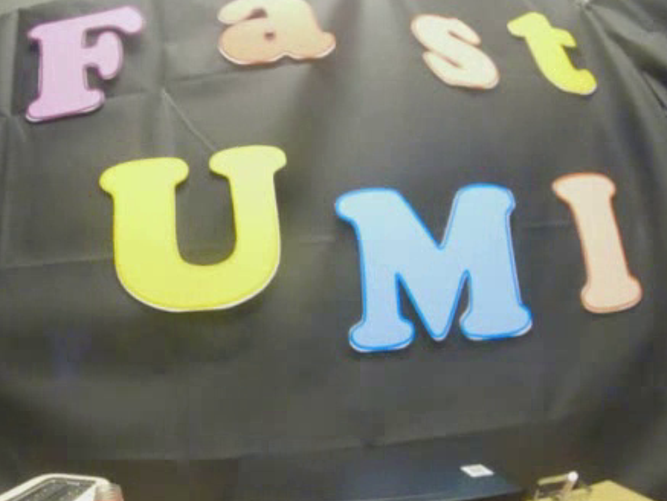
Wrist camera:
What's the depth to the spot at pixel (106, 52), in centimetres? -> ~102 centimetres
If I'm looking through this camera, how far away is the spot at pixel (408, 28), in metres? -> ~1.13 metres
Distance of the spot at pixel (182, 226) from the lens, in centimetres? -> ~87 centimetres
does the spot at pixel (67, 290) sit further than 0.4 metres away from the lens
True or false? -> true
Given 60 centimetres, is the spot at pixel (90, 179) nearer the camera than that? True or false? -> false
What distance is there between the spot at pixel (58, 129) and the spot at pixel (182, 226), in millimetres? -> ~404 millimetres
